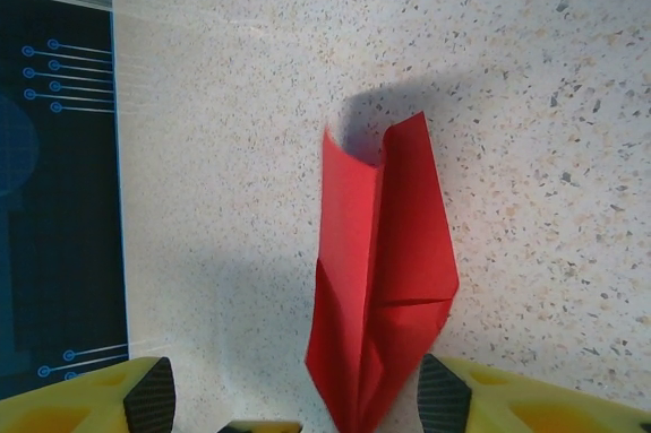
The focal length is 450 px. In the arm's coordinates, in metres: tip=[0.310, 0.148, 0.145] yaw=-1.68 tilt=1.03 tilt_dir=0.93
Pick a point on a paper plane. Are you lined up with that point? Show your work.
Paper plane: pixel (385, 277)
Where the gripper would land if it went straight down: (589, 297)
Gap right in the picture ~ -0.097 m
Gap up in the picture ~ -0.003 m
Picture right, in the arm's axes = (cos(yaw), sin(yaw)) = (cos(-1.68), sin(-1.68)) = (-0.109, -0.994)
Picture up, in the arm's axes = (-sin(yaw), cos(yaw)) = (0.994, -0.109)
Move = gap right * picture right + gap up * picture up = -0.097 * (-0.109, -0.994) + (-0.003) * (0.994, -0.109) = (0.008, 0.097) m
Goal = tip + move = (0.310, 0.148) + (0.008, 0.097) = (0.318, 0.245) m
Distance to move = sqrt(0.008**2 + 0.097**2) = 0.097 m
Lined up (within 0.02 m)? 0.097 >= 0.02, so no
